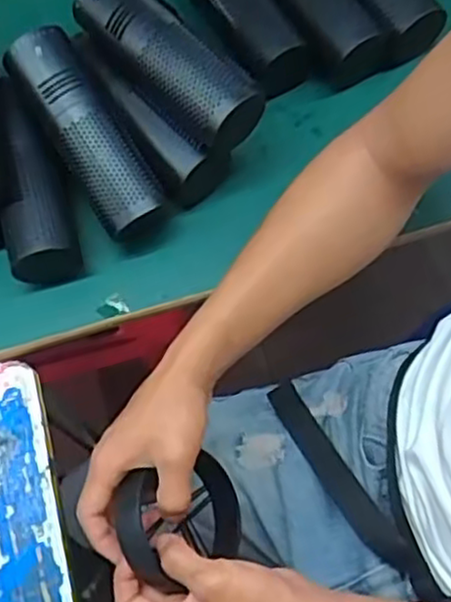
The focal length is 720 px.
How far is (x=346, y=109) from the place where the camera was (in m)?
0.622

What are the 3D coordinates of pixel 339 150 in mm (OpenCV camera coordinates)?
(83, -109, 523)

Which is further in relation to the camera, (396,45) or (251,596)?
(396,45)

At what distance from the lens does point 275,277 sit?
19.93 inches

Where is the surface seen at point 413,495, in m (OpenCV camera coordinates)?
(0.137, 0.142, 0.519)

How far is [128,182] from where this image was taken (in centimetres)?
53.2

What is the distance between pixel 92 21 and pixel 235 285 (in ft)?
0.772

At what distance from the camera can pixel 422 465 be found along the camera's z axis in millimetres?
492

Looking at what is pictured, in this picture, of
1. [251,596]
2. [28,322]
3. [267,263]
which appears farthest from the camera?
[28,322]

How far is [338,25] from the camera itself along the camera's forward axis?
1.935 feet

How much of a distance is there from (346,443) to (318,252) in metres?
0.172

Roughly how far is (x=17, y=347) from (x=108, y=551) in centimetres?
17.5

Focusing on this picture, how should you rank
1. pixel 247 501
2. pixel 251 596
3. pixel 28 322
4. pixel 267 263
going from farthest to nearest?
pixel 247 501 > pixel 28 322 > pixel 267 263 > pixel 251 596

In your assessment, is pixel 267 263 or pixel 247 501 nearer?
pixel 267 263

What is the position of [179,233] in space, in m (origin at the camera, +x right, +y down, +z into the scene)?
(-0.038, -0.055, 0.591)

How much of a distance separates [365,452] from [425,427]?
3.45 inches

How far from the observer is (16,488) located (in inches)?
20.73

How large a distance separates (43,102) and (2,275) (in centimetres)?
14.2

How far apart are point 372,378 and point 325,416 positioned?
5.1cm

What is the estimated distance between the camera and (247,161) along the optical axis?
0.601m

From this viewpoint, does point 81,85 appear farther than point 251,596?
Yes

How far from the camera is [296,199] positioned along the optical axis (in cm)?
51.9

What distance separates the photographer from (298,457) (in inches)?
23.23
